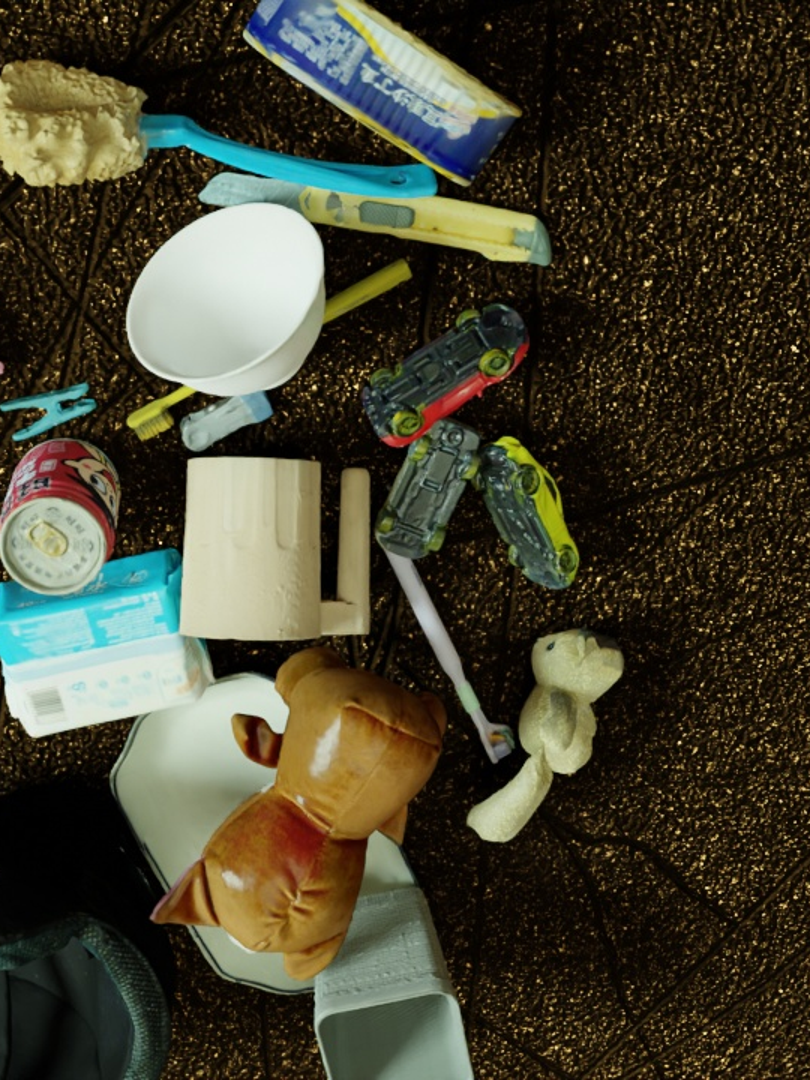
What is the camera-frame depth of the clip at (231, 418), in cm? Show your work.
Edges: (182, 439), (267, 397)
Real size across the line of sight: about 5.7 cm
Size in pixels = sqrt((267 - 182)^2 + (439 - 397)^2) = 95 px
Focal length: about 1380 px
Distance = focal length * real size / size in pixels = 1380 * 5.7 / 95 = 82.8 cm
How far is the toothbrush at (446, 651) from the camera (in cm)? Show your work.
Edges: (401, 555), (505, 756)
Real size across the line of sight: about 14.8 cm
Size in pixels = sqrt((505 - 401)^2 + (756 - 555)^2) = 226 px
Distance = focal length * real size / size in pixels = 1380 * 14.8 / 226 = 90.4 cm
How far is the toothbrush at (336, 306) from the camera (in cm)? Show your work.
Edges: (132, 431), (410, 270)
Real size across the line of sight: about 19.0 cm
Size in pixels = sqrt((410 - 132)^2 + (431 - 270)^2) = 321 px
Distance = focal length * real size / size in pixels = 1380 * 19.0 / 321 = 81.7 cm
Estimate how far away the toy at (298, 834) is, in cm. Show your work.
Edges: (368, 671), (242, 947)
Real size across the line of sight: about 18.7 cm
Size in pixels = sqrt((368 - 242)^2 + (947 - 671)^2) = 303 px
Distance = focal length * real size / size in pixels = 1380 * 18.7 / 303 = 85.2 cm
